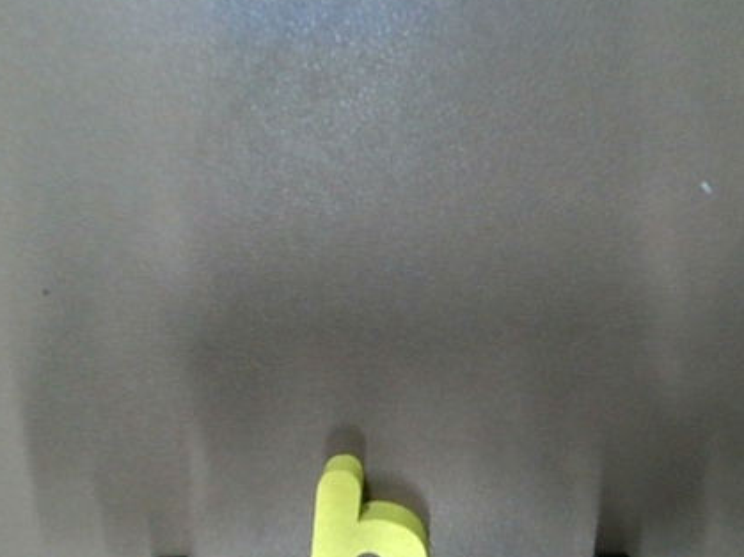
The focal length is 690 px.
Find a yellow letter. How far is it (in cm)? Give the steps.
Location: (350, 531)
Edges: (314, 540), (427, 551)
Size in the image = √((427 − 314)² + (551 − 540)²) = 114 px
True size ≈ 2.2 cm
Depth = focal length × true size ÷ size in the image = 690 × 2.2 ÷ 114 = 13.3 cm
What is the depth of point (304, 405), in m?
0.138
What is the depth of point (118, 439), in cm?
13.9
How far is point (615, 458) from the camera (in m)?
0.140
